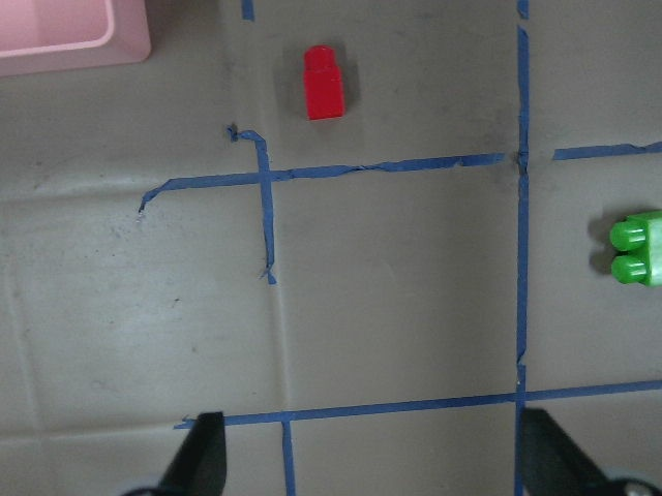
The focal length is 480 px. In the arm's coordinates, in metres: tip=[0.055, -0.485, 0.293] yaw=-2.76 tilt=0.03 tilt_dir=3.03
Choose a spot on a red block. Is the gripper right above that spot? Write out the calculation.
Red block: at (323, 78)
Going straight down, the gripper lands at: (339, 269)
Gap right in the picture ≈ -0.011 m
Gap up in the picture ≈ 0.168 m
Picture right, in the arm's axes = (cos(yaw), sin(yaw)) = (cos(-2.76), sin(-2.76)) = (-0.928, -0.372)
Picture up, in the arm's axes = (-sin(yaw), cos(yaw)) = (0.372, -0.928)
Move = gap right × picture right + gap up × picture up = -0.011 × (-0.928, -0.372) + 0.168 × (0.372, -0.928) = (0.073, -0.152) m
Target = tip + move = (0.055, -0.485) + (0.073, -0.152) = (0.128, -0.637) m
Distance to move = √(0.073² + (-0.152)²) = 0.169 m
Lined up (within 0.02 m)? 0.169 ≥ 0.02, so no
